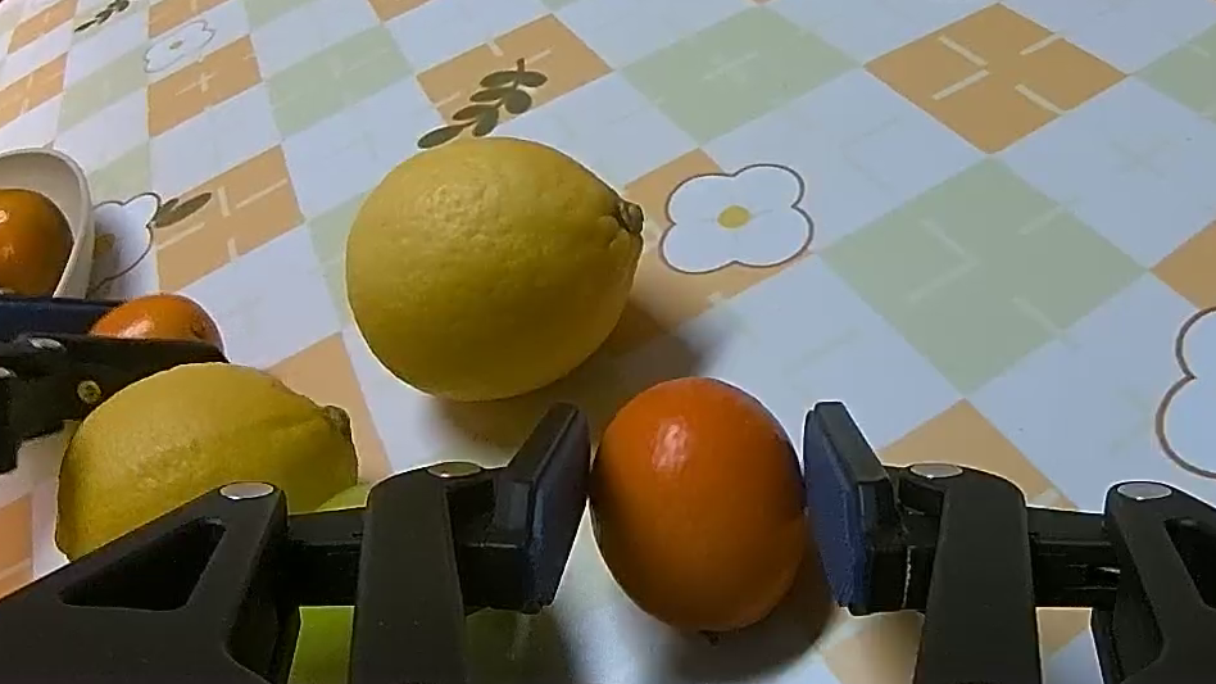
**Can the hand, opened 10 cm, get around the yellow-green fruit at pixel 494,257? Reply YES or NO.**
YES

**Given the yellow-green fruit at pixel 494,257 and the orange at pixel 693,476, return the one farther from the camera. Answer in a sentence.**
The yellow-green fruit is further away.

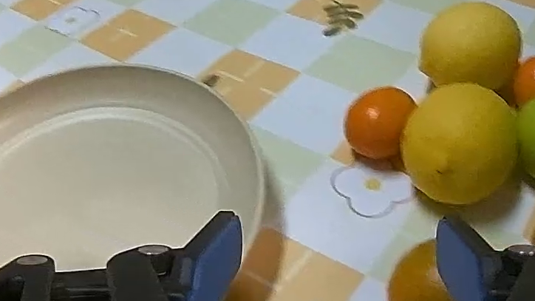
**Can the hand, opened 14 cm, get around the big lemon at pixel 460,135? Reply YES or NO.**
YES

